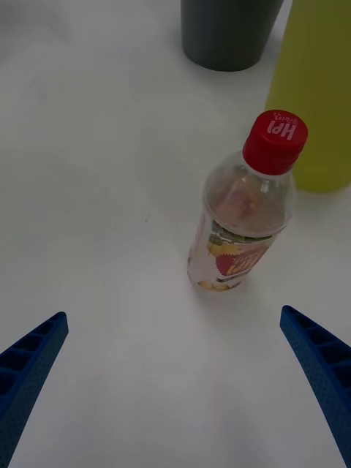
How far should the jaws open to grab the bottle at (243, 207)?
6.2 cm
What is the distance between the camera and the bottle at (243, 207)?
18.5 cm
